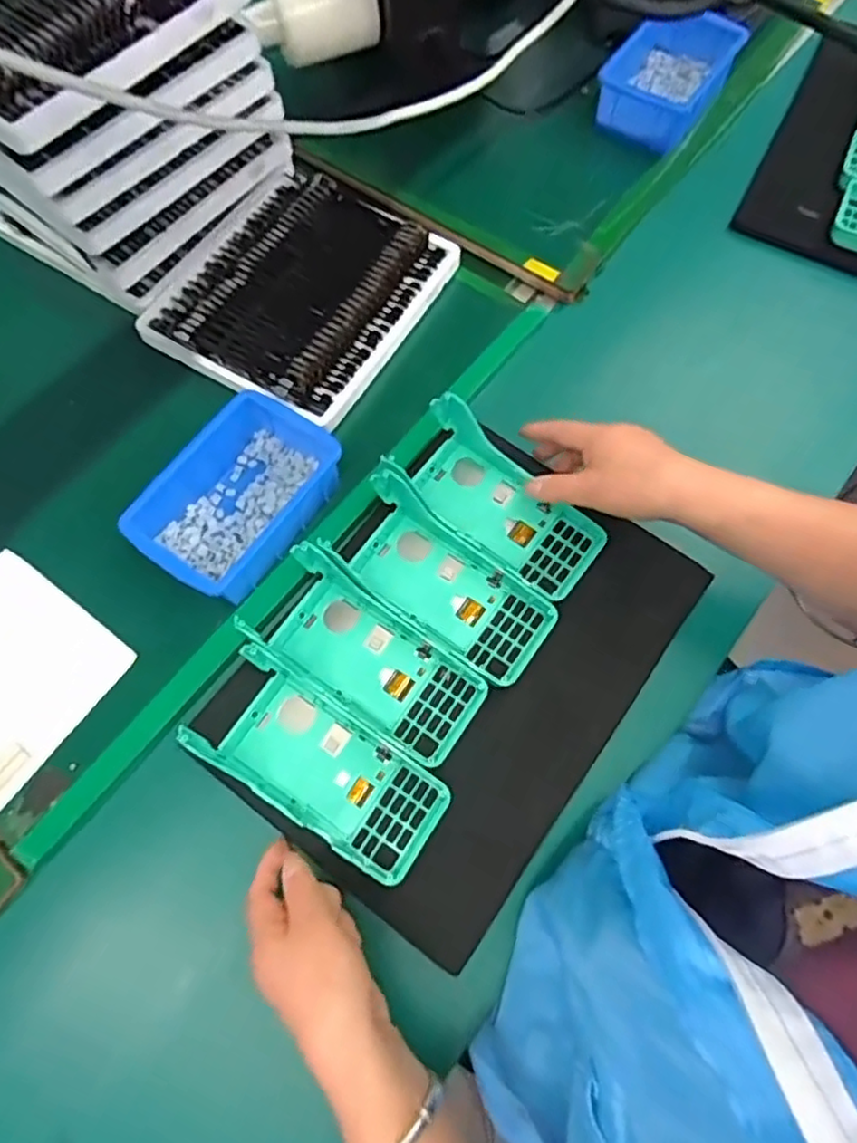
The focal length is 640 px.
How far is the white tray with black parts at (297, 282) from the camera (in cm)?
57.4
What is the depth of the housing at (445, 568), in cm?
47.0
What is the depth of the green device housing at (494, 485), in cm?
49.6
